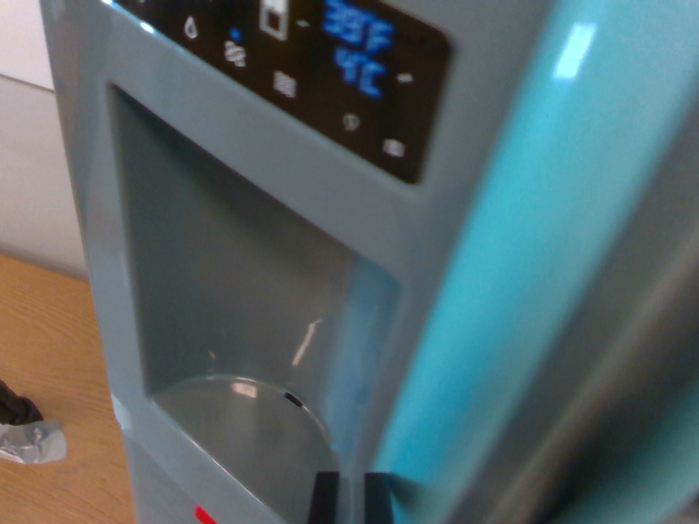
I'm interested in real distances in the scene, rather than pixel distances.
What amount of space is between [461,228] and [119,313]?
0.596 feet

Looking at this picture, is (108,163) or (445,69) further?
(108,163)

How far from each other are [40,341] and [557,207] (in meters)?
0.533

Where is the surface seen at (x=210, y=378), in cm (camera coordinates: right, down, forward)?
(-6.5, 4.9, 30.3)

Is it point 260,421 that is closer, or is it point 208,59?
point 208,59

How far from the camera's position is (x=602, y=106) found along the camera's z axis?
0.093 meters

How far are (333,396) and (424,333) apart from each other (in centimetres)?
16.6

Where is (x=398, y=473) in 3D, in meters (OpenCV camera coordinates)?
(0.010, 0.045, 0.149)

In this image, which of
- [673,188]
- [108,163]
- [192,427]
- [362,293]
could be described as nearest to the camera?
[673,188]

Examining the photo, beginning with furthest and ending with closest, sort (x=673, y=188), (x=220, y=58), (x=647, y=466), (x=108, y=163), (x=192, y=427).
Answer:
1. (x=192, y=427)
2. (x=108, y=163)
3. (x=647, y=466)
4. (x=220, y=58)
5. (x=673, y=188)

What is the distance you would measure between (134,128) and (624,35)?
151mm

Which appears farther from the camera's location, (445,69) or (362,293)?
(362,293)

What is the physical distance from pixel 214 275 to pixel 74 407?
12.77 inches

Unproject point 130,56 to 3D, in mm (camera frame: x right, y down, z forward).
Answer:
(-57, -54, 171)

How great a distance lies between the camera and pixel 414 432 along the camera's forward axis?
0.139 meters

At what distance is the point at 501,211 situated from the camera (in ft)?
0.347

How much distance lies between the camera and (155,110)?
0.572 ft

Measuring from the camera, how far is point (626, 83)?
0.091 meters

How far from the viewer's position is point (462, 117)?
117 millimetres

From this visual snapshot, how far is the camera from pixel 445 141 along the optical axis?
12.2 cm

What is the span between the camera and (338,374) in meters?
0.279

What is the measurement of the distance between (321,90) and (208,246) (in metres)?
0.130

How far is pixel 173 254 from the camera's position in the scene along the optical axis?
247 mm
